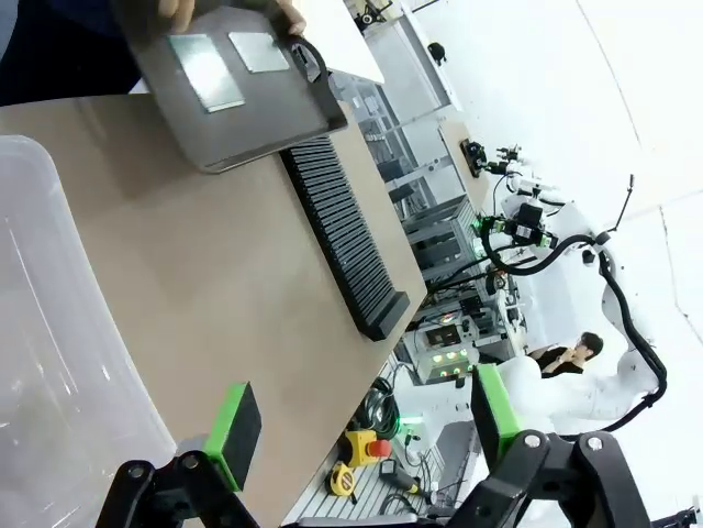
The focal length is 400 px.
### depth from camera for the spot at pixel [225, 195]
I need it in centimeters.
55.6 cm.

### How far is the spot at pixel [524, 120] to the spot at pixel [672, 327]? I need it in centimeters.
290.9 cm.

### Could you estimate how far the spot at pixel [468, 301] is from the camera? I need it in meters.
2.716 m.

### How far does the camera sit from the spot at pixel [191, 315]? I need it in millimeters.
447 mm.

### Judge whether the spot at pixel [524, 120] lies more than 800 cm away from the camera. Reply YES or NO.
NO.

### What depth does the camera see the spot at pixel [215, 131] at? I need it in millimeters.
472 mm.

